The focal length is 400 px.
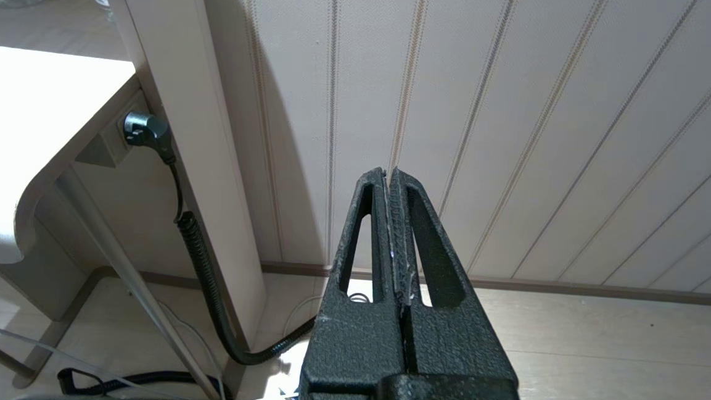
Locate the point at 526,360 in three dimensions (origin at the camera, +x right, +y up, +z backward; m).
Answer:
(0.395, -0.368, -0.914)

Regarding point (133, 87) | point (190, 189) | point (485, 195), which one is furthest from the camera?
point (485, 195)

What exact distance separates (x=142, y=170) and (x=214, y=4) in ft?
1.230

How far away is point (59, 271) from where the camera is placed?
37.69 inches

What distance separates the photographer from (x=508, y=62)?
0.589 m

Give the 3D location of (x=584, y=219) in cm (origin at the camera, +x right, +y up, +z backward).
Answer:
(46.2, -3.9, -80.1)

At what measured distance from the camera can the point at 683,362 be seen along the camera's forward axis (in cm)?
91.0

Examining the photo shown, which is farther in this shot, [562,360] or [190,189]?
[562,360]

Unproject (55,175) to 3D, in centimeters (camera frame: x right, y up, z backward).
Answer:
(-25.3, 2.1, -33.0)

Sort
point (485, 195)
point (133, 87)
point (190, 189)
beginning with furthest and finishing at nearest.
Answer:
1. point (485, 195)
2. point (190, 189)
3. point (133, 87)

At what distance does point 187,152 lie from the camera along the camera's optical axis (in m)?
0.502

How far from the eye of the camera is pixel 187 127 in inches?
19.58

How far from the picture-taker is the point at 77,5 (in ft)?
1.681

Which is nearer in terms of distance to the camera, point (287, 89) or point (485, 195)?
point (287, 89)

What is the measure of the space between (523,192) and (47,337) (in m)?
1.139

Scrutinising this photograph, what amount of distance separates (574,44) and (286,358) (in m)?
0.854

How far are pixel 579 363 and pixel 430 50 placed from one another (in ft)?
2.565

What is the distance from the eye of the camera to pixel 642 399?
2.779ft

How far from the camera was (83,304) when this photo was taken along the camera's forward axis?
1.030 meters

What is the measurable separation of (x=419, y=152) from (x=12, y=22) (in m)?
0.613

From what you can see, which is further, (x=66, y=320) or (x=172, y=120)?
(x=66, y=320)

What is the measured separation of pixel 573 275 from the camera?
0.936 metres

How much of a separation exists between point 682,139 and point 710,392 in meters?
0.601
